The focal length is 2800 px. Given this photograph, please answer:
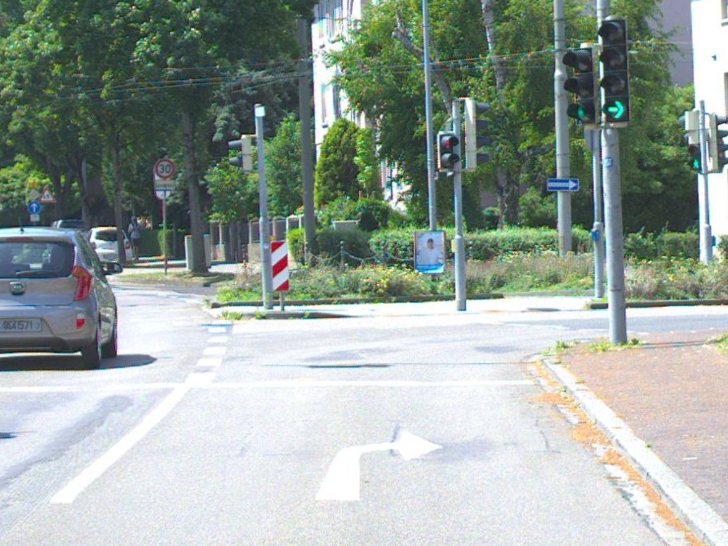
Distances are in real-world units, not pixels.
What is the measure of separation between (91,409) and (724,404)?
5399mm

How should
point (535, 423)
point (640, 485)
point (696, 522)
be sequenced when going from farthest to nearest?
1. point (535, 423)
2. point (640, 485)
3. point (696, 522)

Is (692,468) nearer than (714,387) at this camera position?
Yes

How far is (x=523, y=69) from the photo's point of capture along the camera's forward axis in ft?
244

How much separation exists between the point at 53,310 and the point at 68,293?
238 mm

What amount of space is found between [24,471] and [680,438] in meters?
4.25

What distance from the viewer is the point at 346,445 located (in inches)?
756

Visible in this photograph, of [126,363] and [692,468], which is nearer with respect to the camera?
[692,468]

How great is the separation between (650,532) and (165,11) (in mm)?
64270

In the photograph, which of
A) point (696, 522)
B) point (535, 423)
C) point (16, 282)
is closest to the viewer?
point (696, 522)

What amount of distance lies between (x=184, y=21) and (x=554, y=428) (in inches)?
2239

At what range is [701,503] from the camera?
1457cm

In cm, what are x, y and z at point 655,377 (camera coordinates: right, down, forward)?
(258, 91, 2467)

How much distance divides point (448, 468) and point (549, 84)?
5720 centimetres

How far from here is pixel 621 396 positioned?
22475mm

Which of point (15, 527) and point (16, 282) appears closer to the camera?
point (15, 527)

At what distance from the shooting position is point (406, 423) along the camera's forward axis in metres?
21.0

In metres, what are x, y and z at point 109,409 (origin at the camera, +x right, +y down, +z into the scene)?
(-2.09, 1.11, 23.06)

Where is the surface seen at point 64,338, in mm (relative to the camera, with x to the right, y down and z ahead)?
(-3026, 653, 28348)

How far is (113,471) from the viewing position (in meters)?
17.3

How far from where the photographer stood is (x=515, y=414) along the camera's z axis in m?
21.7

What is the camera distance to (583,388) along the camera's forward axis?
2468 cm

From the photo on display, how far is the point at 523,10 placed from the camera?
79.5m
